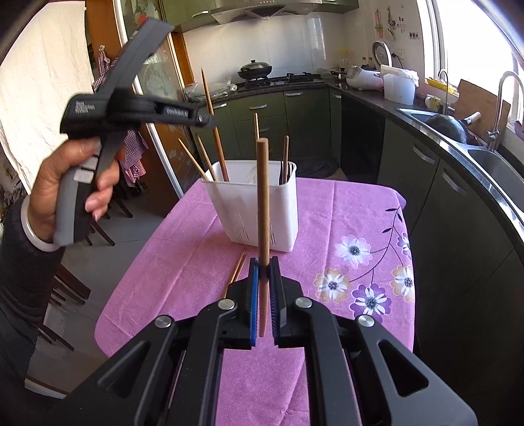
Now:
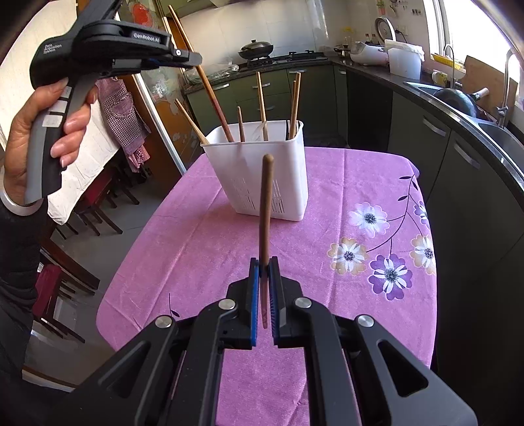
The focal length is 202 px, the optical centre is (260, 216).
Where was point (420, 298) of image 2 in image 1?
[398, 323]
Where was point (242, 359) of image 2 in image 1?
[235, 375]
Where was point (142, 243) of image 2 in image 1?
[140, 263]
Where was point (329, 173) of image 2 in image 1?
[319, 205]
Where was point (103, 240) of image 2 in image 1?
[96, 250]
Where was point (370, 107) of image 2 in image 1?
[363, 133]
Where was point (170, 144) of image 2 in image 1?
[167, 163]
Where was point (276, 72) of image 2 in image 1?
[273, 94]
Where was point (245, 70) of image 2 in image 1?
[243, 90]
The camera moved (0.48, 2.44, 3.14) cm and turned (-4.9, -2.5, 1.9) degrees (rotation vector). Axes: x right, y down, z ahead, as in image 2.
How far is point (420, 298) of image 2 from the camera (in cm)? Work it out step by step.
Same point in image 1: (398, 323)
Lens distortion: too large to triangulate
Estimated depth ≈ 20.0 cm
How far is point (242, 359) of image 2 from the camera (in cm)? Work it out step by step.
Same point in image 1: (235, 375)
Lens distortion: too large to triangulate
Estimated depth ≈ 21.4 cm
